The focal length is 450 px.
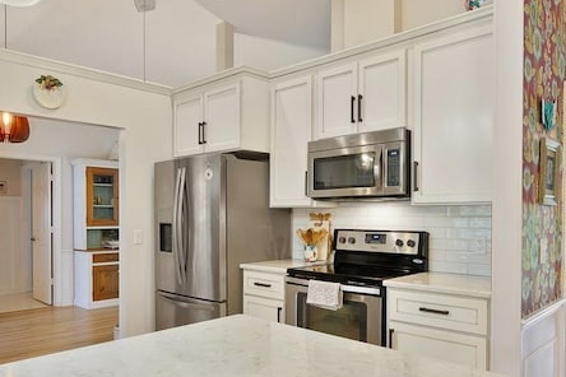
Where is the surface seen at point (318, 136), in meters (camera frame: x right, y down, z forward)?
(0.24, -0.36, 3.22)

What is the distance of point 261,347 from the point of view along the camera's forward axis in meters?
1.26

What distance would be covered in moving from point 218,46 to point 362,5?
1.41 meters

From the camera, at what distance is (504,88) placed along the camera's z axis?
2.20 m

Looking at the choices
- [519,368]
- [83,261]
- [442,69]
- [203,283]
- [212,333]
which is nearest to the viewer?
[212,333]

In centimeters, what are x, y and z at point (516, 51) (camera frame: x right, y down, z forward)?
(104, -61, 218)

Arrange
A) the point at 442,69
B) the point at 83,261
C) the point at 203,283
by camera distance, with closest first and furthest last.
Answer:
the point at 442,69, the point at 203,283, the point at 83,261

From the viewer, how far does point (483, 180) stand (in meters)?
2.51

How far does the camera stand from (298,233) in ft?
11.7

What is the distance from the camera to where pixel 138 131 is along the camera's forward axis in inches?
155

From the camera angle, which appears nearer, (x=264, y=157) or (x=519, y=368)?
(x=519, y=368)

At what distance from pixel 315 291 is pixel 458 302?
0.81 m

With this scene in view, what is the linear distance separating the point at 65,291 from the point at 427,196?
5387mm

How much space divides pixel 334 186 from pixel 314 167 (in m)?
0.22

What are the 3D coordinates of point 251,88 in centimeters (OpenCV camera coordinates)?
(-24, -75, 348)

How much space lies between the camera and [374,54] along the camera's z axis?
294 centimetres

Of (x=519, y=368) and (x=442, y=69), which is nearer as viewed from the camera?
(x=519, y=368)

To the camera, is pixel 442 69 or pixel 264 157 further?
pixel 264 157

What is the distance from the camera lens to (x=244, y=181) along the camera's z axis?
339cm

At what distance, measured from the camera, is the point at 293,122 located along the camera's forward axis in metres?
3.39

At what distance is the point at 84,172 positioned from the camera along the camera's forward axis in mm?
6205

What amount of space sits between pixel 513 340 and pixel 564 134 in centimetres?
137

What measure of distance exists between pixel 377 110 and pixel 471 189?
75cm
